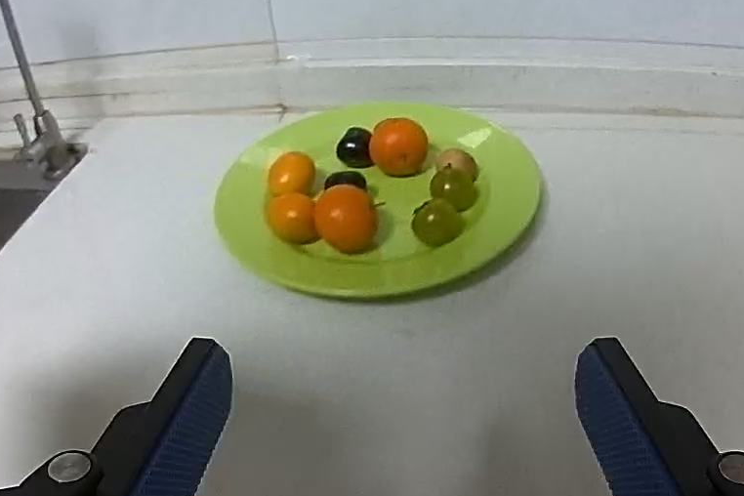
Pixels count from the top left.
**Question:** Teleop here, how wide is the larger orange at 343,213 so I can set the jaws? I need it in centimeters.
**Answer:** 4 cm.

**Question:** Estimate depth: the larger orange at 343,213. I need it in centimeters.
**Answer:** 35 cm.

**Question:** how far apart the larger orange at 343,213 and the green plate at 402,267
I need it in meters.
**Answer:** 0.05 m.

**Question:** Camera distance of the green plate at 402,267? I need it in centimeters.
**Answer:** 34 cm.

